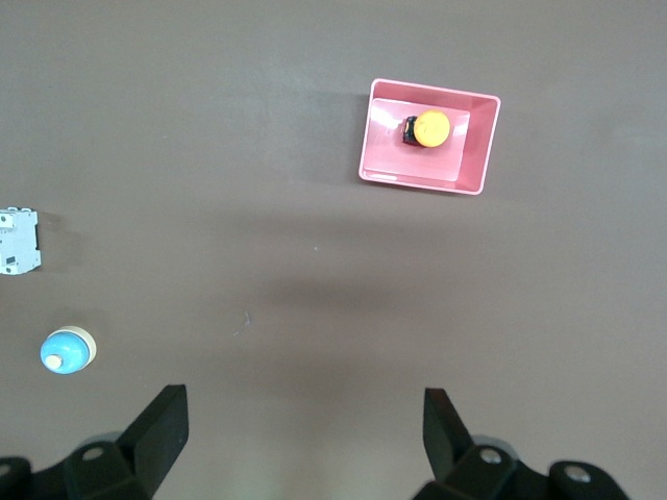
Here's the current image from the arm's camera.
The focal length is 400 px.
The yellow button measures 4 cm across.
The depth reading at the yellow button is 43 cm.
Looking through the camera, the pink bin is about 53 cm away.
